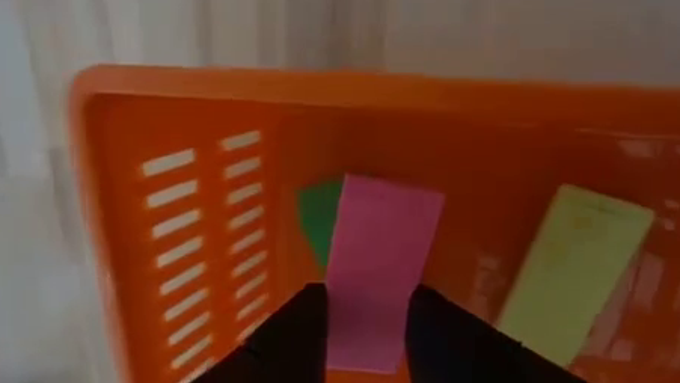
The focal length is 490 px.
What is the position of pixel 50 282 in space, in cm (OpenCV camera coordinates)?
(-11.4, 3.6, 18.7)

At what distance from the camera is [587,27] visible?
10.9 cm

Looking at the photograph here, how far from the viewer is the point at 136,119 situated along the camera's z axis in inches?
3.87

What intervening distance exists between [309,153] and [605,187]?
75 millimetres

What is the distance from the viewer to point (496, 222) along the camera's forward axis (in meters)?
0.127

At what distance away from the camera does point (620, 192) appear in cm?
11.5

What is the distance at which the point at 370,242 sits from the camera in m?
0.100

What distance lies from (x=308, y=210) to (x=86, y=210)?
0.060 meters

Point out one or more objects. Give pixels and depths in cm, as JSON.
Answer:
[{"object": "orange bin", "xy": [147, 267], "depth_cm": 10.8}]

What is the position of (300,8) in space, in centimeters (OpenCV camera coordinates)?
(-1.0, -4.6, 12.7)

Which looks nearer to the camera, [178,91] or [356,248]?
[178,91]

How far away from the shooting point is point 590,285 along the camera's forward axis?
12.0cm

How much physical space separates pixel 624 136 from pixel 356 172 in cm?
6.4

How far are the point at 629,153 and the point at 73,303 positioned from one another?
0.635 feet

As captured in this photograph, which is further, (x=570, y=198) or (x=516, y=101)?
(x=570, y=198)

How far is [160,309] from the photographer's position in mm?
112

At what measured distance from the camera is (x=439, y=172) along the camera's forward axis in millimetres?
127

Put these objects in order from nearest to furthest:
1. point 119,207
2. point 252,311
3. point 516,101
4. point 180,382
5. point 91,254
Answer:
point 516,101, point 119,207, point 180,382, point 252,311, point 91,254
